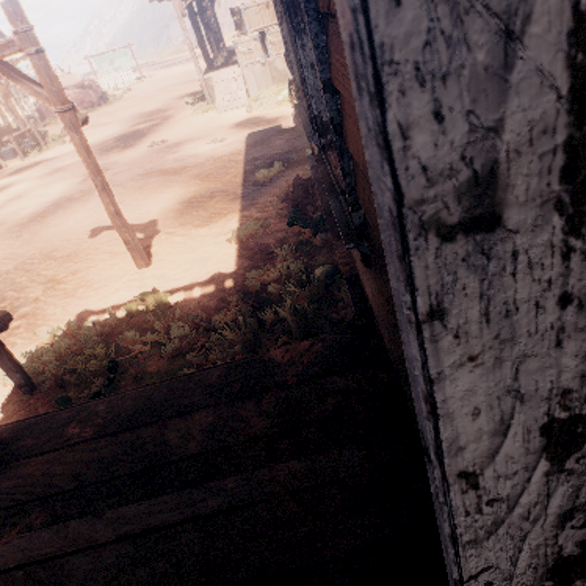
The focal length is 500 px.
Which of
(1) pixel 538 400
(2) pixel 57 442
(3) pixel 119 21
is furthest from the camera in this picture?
(3) pixel 119 21

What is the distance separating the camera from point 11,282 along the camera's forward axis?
8981 mm

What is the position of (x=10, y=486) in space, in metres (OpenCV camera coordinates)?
(-1.53, 1.08, 2.81)

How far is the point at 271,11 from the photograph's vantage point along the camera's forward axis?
1917 centimetres

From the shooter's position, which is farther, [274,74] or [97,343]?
[274,74]

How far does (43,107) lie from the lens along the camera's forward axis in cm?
3092

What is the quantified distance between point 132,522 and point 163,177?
11.1 meters

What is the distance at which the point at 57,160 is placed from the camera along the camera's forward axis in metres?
18.6

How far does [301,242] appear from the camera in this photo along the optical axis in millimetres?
7096

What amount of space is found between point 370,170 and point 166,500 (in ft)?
7.41

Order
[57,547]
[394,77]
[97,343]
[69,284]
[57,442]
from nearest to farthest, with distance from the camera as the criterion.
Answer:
[394,77] → [57,547] → [57,442] → [97,343] → [69,284]

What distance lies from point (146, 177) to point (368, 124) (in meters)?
13.2

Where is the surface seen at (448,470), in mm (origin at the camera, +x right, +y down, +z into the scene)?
(223, 254, 671)

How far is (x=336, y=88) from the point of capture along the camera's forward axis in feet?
6.17

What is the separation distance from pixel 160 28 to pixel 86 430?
82558 mm

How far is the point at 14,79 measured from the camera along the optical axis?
7097 millimetres

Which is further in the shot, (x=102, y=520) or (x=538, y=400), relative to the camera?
(x=102, y=520)

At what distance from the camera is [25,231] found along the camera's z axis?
11.6 meters

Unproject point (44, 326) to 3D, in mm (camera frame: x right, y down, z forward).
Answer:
(-3252, 498, 7024)

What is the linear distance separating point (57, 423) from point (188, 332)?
8.07ft

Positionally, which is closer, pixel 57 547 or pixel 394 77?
pixel 394 77

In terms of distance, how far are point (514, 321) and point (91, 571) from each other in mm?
2279

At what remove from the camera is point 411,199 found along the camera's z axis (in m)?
0.48
